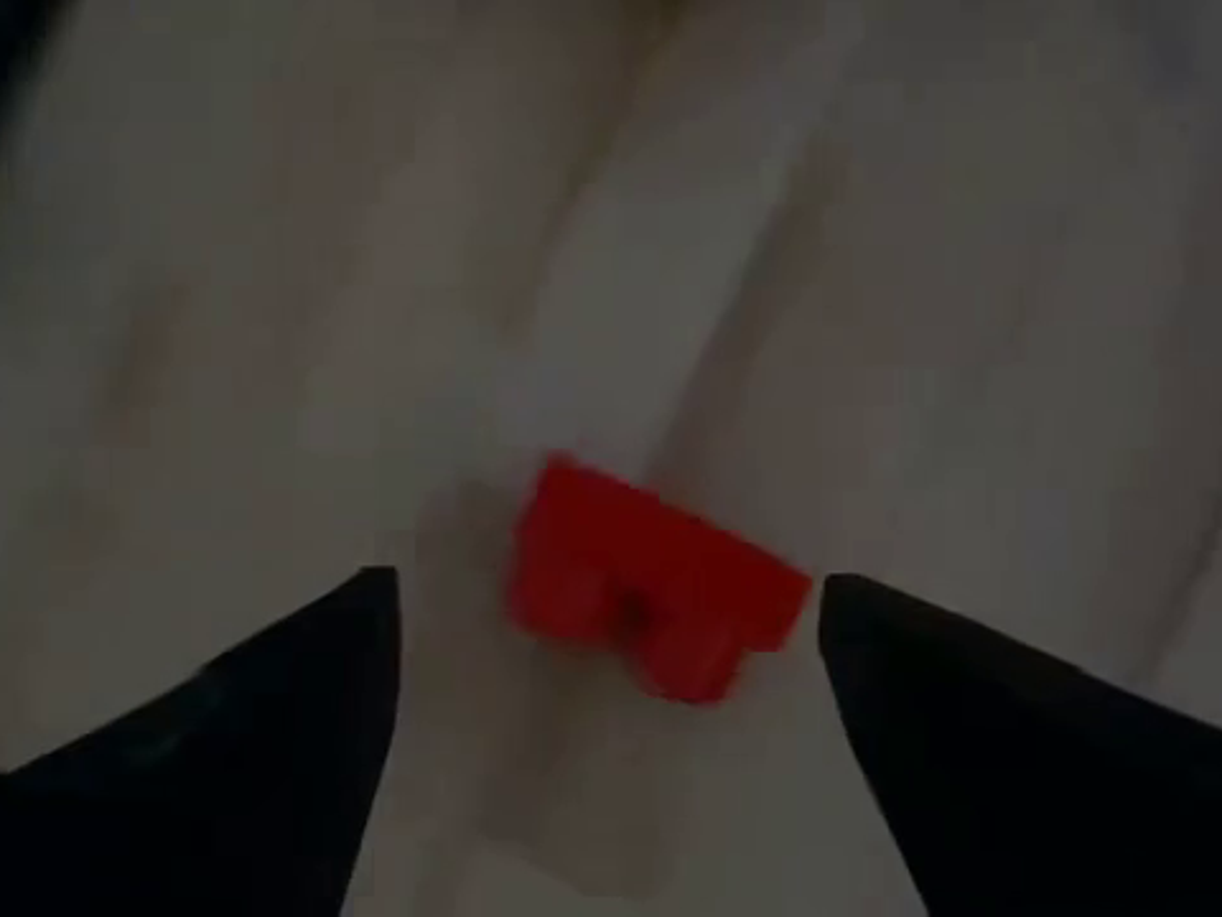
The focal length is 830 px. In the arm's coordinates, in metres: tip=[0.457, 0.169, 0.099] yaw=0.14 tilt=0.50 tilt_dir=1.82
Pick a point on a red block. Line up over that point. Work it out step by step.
Red block: at (642, 584)
Where the gripper would land: (608, 592)
Error right in the image ≈ 0.007 m
Error up in the image ≈ 0.002 m
Image right, in the arm's axes = (cos(yaw), sin(yaw)) = (cos(0.14), sin(0.14)) = (0.990, 0.140)
Image up, in the arm's axes = (-sin(yaw), cos(yaw)) = (-0.140, 0.990)
Move = error right × image right + error up × image up = 0.007 × (0.990, 0.140) + 0.002 × (-0.140, 0.990) = (0.007, 0.003) m
Goal = tip + move = (0.457, 0.169) + (0.007, 0.003) = (0.464, 0.172) m
Length of the move = √(0.007² + 0.003²) = 0.008 m
Lined up already (within 0.02 m)? 0.008 < 0.02, so yes
